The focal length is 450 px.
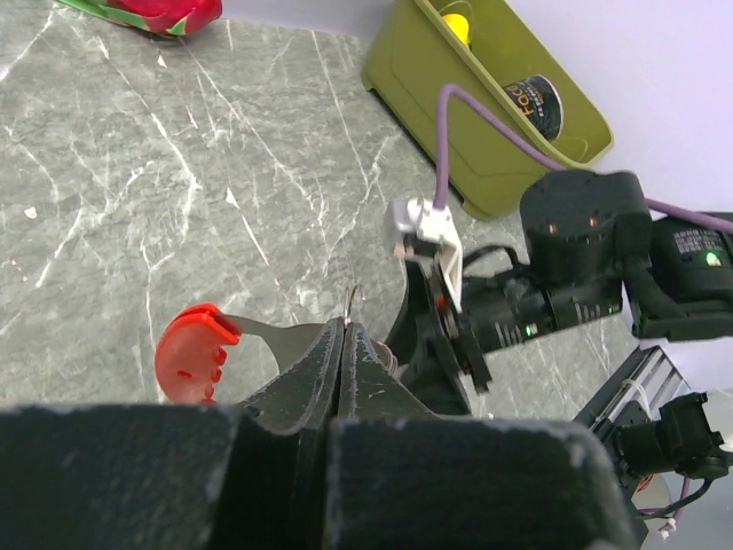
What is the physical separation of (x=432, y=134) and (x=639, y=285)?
1.460 ft

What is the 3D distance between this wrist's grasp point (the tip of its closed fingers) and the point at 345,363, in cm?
4.4

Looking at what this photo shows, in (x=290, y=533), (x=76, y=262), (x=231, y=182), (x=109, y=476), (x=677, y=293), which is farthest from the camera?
(x=231, y=182)

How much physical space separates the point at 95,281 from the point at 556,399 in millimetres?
559

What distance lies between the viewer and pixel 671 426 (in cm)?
54.8

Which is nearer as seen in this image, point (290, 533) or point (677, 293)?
point (290, 533)

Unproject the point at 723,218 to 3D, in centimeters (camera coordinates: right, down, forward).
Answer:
(24.7, -4.1, 30.5)

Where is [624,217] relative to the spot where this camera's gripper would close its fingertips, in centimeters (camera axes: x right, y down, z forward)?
(15.7, -5.3, 10.9)

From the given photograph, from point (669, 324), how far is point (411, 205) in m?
0.181

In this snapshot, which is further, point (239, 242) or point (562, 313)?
point (239, 242)

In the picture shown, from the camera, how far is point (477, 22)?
2.599 feet

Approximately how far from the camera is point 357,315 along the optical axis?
1.623ft

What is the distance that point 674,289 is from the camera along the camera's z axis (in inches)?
11.20

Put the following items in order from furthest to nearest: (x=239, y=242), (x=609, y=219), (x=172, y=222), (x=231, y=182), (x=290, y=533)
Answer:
(x=231, y=182) > (x=239, y=242) > (x=172, y=222) > (x=609, y=219) > (x=290, y=533)

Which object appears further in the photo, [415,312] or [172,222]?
[172,222]

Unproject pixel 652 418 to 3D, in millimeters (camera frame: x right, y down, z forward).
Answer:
(454, 222, 700)

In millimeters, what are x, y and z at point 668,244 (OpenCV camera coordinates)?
(203, -22, 298)

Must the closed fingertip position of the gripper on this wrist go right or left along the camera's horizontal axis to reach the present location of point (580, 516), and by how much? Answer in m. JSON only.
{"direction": "right", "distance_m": 0.020}

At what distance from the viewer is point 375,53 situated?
67.6 cm

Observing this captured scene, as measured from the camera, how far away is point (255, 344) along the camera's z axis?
41.7 cm

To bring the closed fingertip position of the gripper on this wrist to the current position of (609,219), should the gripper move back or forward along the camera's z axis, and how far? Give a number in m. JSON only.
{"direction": "forward", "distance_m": 0.109}

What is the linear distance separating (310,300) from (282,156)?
7.67 inches

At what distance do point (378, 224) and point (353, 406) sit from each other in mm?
511

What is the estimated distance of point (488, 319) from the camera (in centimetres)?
32.3

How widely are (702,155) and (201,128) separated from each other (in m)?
0.749

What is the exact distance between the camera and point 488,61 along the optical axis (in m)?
0.811

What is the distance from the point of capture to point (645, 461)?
574mm
